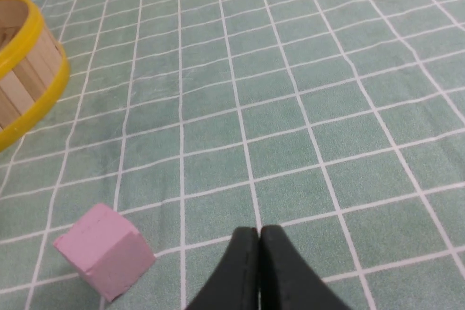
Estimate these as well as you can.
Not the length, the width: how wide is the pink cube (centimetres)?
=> 5.0
